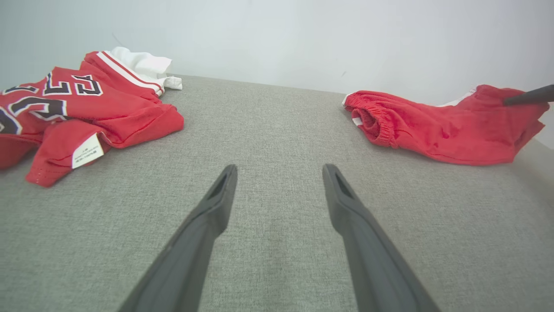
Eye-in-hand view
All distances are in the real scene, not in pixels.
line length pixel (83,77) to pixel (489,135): 54 centimeters
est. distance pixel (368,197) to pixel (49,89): 35 centimeters
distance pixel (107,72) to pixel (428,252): 44 centimeters
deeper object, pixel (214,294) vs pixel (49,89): Pixel (49,89)
